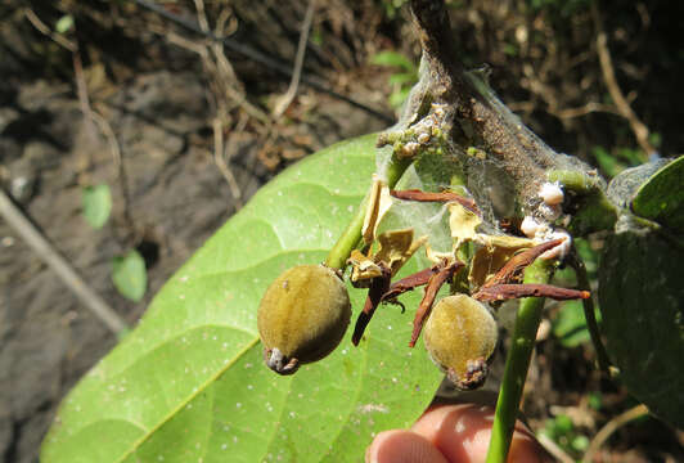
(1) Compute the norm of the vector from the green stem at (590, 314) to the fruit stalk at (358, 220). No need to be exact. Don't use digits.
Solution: fifty-six millimetres
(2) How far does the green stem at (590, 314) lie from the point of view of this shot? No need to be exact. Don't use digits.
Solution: one hundred sixty-five millimetres
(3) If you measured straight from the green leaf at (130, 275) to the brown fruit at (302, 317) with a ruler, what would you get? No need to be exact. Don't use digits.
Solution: two hundred two millimetres
